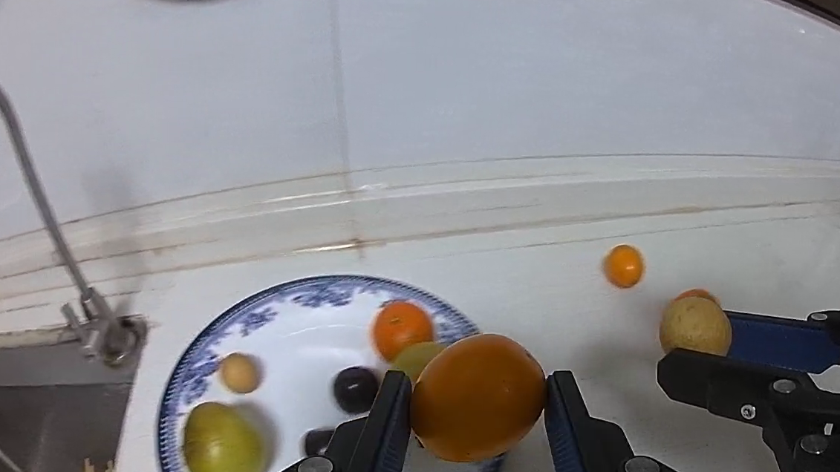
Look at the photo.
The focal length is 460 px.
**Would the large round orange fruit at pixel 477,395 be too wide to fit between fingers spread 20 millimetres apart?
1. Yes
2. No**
1

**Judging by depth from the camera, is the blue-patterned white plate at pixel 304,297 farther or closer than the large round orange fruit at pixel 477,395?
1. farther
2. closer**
1

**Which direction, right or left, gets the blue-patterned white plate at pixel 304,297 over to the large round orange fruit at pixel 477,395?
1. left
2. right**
2

